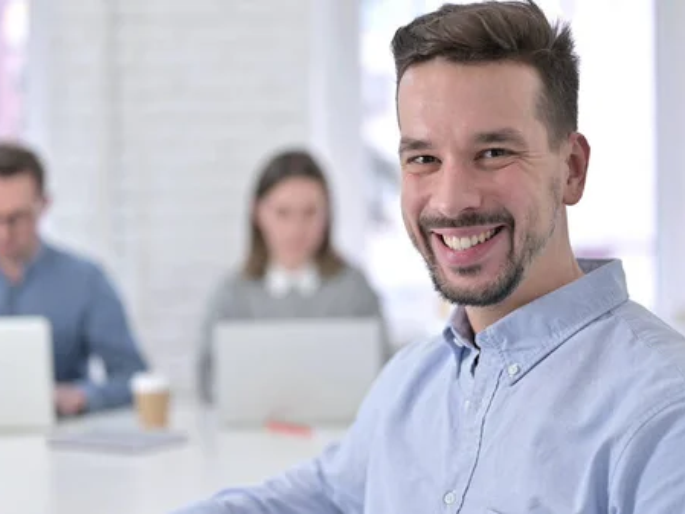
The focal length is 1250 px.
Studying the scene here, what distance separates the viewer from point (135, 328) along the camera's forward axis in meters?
4.10

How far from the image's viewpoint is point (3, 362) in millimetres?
2546

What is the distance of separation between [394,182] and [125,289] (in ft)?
3.20

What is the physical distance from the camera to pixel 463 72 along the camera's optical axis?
4.20ft

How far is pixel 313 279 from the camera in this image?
3579mm

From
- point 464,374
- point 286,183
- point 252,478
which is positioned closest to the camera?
point 464,374

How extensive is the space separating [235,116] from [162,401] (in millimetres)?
1650

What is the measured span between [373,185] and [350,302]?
31.9 inches

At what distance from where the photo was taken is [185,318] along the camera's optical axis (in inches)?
163

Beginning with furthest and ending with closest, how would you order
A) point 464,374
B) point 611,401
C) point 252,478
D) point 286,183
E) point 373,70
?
point 373,70 > point 286,183 > point 252,478 > point 464,374 > point 611,401

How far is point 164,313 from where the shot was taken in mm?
4125

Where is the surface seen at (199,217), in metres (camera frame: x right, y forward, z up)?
(-0.47, 4.12, 0.13)

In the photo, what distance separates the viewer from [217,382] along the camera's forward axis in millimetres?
2688

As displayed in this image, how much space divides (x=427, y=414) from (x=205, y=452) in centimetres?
105

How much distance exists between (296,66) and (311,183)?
2.36 feet

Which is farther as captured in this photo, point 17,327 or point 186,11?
point 186,11

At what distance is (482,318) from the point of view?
139 cm

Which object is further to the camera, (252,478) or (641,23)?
(641,23)

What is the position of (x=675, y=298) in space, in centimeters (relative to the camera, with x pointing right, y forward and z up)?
(111, 419, -14)

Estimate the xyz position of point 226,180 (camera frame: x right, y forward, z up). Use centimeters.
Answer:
(-38, 412, 25)

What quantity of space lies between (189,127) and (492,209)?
2926 millimetres

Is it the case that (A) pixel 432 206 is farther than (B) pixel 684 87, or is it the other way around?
(B) pixel 684 87

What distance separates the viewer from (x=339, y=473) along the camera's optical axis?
1.64m
